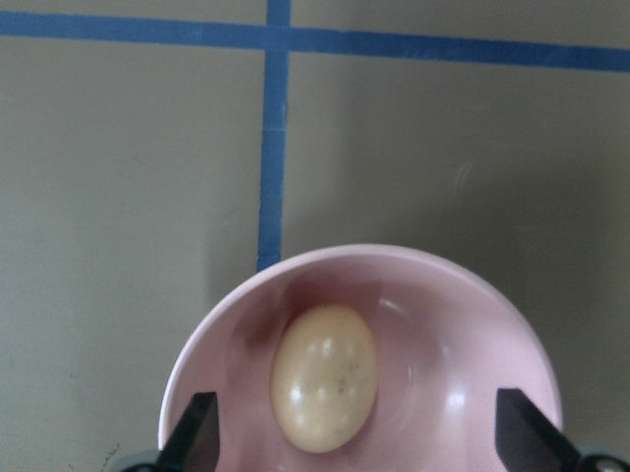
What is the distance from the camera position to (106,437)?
20.5 cm

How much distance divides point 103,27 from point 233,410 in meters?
0.167

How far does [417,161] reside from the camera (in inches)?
7.73

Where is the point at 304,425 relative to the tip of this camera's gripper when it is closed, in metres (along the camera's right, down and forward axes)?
(-0.017, 0.013, 0.011)

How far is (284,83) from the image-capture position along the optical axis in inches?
7.50

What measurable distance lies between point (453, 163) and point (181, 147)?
116 millimetres

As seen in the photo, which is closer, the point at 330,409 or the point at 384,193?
the point at 330,409

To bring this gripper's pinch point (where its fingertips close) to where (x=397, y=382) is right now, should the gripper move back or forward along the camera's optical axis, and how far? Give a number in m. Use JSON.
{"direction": "forward", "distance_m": 0.042}

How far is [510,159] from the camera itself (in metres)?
0.198

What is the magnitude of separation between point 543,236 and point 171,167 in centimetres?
16.5

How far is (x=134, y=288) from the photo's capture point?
7.78 inches

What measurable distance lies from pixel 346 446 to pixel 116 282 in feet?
0.410

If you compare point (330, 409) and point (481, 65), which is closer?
point (330, 409)

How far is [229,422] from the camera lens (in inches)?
7.38

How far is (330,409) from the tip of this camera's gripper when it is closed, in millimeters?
15

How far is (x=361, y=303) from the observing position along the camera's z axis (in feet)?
0.632

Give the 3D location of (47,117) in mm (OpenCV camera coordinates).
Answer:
(-113, -49, 188)

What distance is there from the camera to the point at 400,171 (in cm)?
19.7

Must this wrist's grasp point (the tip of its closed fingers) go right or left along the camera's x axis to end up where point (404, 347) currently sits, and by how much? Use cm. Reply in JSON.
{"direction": "right", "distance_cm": 2.5}

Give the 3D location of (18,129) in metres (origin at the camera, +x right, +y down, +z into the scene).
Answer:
(-0.125, -0.044, 0.188)

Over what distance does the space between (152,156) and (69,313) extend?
0.255 feet

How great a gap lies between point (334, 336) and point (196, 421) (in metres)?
0.063

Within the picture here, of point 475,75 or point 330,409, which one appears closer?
point 330,409

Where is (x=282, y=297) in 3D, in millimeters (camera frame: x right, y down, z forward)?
(-15, 25, 180)

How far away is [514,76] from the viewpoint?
194mm
